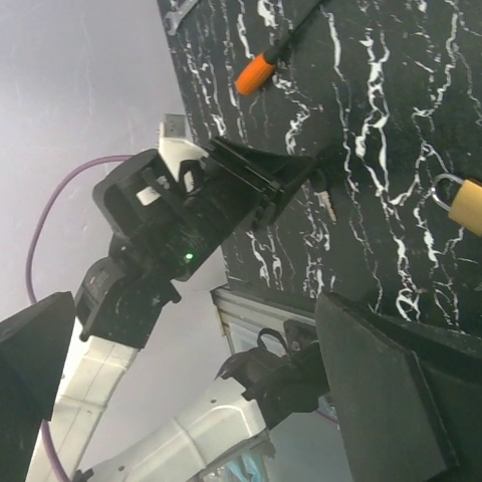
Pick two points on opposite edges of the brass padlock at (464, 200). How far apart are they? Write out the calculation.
True span ≈ 3.4 cm
Edges: (454, 220), (474, 181)
Span in the image = √((474 - 454)² + (220 - 181)²) = 44 px
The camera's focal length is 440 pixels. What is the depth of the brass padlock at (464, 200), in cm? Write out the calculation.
Depth = focal length · true span / span in the image = 440 · 3.4 / 44 = 34.0 cm
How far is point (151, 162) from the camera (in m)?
0.374
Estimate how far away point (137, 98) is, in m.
0.751
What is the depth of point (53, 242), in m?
0.705
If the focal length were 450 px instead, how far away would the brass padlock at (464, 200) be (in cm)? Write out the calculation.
Depth = focal length · true span / span in the image = 450 · 3.4 / 44 = 34.8 cm
